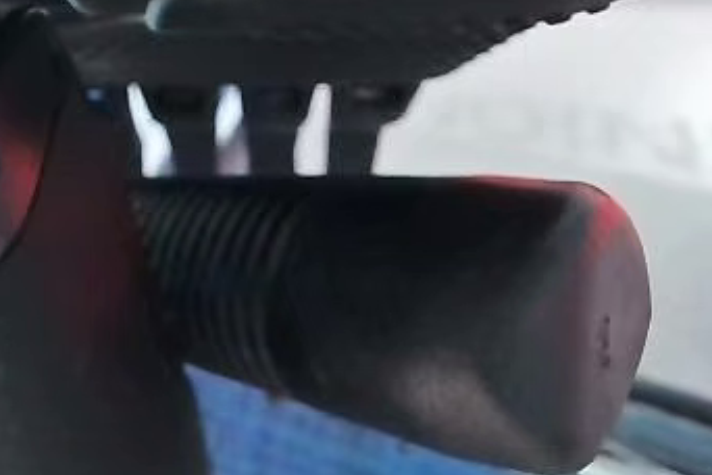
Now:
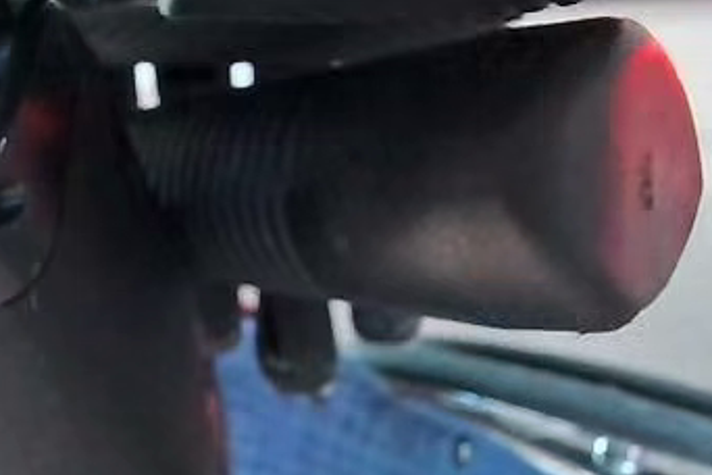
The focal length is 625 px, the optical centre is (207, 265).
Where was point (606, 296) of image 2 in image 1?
on the gripper
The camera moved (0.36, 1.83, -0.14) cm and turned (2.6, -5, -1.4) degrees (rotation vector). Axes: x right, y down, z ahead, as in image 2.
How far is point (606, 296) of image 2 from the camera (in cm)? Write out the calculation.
In image 1: it moves with the camera, so can't triangulate
Depth by eye ≈ 7.5 cm
